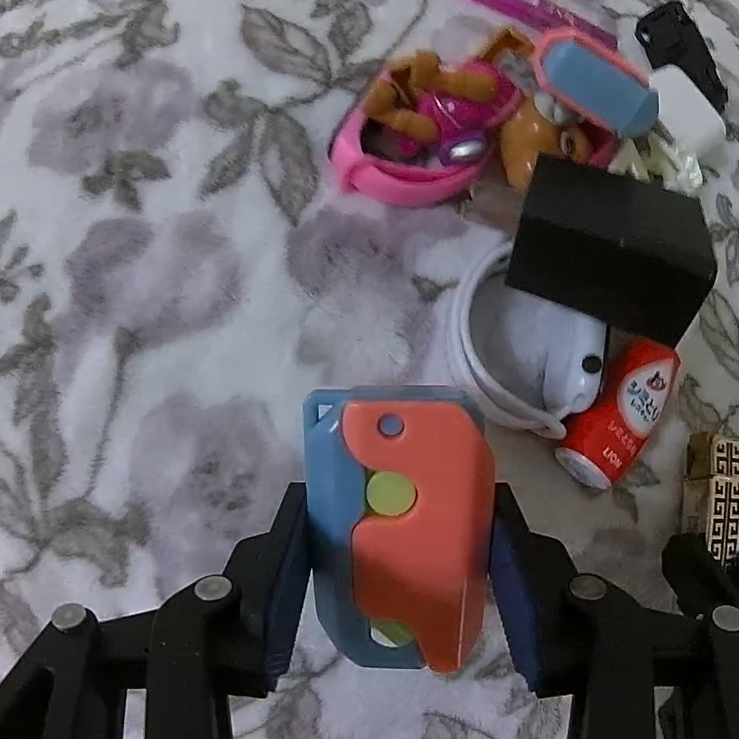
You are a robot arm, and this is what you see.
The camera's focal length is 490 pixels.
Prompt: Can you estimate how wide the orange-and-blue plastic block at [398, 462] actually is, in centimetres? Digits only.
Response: 3.8

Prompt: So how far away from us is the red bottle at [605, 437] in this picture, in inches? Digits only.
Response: 5.4

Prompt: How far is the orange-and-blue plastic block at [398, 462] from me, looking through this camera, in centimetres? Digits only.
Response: 9.3

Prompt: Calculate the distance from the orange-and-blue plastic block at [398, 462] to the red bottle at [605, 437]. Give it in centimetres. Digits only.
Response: 7.6

